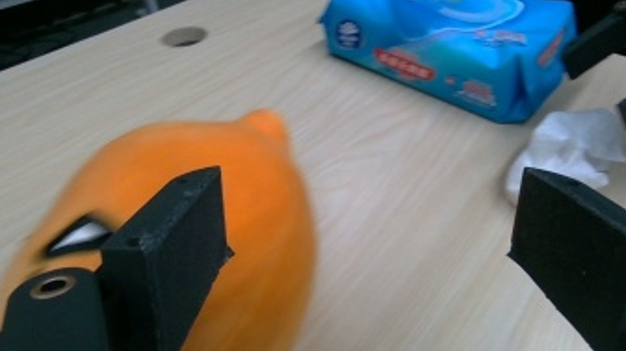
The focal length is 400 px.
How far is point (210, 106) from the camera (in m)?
0.35
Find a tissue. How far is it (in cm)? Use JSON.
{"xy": [576, 143], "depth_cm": 24.5}
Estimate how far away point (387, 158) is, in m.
0.30
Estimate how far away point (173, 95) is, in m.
0.36
